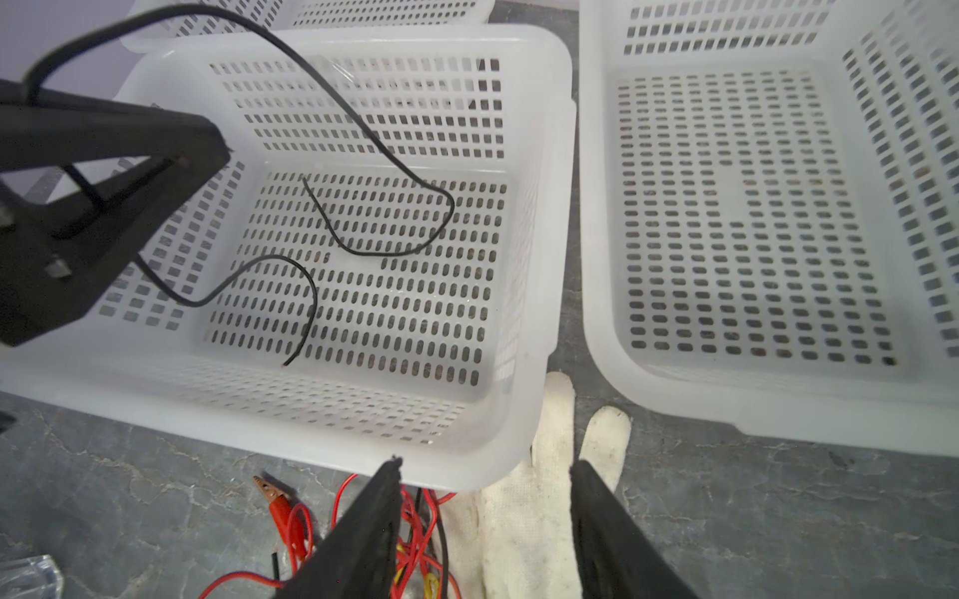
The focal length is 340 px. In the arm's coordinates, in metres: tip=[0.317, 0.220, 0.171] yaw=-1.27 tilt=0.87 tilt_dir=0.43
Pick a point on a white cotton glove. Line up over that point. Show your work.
White cotton glove: at (507, 525)
Spot straight below the gripper: (500, 464)
Error right in the picture: about -0.005 m (measured parallel to the ground, though from here the point appears right of the landing spot)
Error up in the picture: about -0.038 m
Picture right, in the arm's axes = (cos(yaw), sin(yaw)) = (cos(-1.27), sin(-1.27)) = (0.296, -0.955)
Picture up, in the arm's axes = (-sin(yaw), cos(yaw)) = (0.955, 0.296)
Move = error right * picture right + error up * picture up = -0.005 * (0.296, -0.955) + (-0.038) * (0.955, 0.296) = (-0.038, -0.006) m
Target = tip + move = (0.317, 0.220) + (-0.038, -0.006) = (0.279, 0.214) m
Distance to move = sqrt((-0.038)^2 + (-0.006)^2) = 0.038 m
Already lined up (within 0.02 m)? 0.038 >= 0.02, so no
